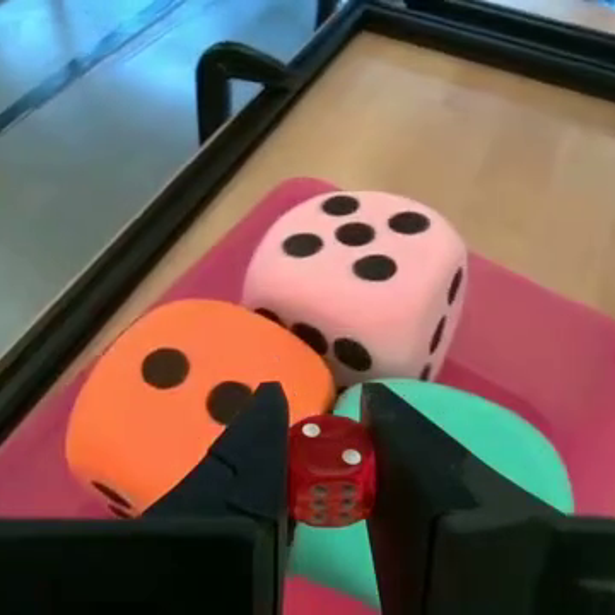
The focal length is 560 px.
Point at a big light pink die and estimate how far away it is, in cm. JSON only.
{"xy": [357, 265], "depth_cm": 21.3}
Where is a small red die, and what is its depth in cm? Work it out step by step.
Position in the image: (330, 446)
Opposite edges: (332, 415), (332, 527)
Size in the image = 527 - 415 = 112 px
Physical size ≈ 1.7 cm
Distance from the camera = focal length × physical size / size in the image = 560 × 1.7 / 112 = 8.5 cm
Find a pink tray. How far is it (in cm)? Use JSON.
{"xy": [547, 357], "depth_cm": 29.0}
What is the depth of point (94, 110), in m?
1.65
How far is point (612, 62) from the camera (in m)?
0.46
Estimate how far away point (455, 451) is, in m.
0.08
